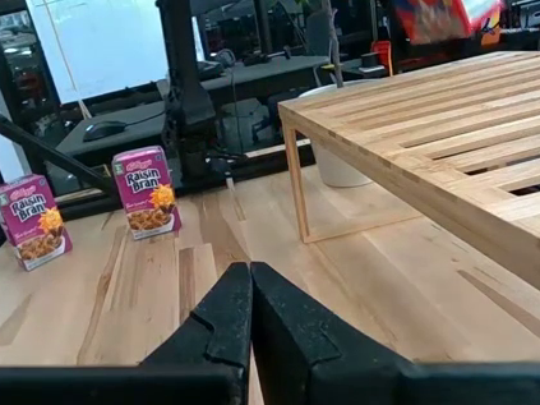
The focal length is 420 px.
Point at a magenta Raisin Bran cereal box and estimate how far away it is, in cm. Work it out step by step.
Location: (22, 201)
Edges: (13, 181), (50, 258)
Span in the image = sqrt((50 - 13)^2 + (258 - 181)^2) = 85 px
Actual span ≈ 12.6 cm
Distance = focal length * actual span / span in the image = 420 * 12.6 / 85 = 62.3 cm
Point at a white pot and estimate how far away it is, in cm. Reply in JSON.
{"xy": [340, 175], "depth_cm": 63.2}
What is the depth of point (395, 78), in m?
0.44
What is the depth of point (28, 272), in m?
0.60
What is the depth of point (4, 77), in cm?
365.0
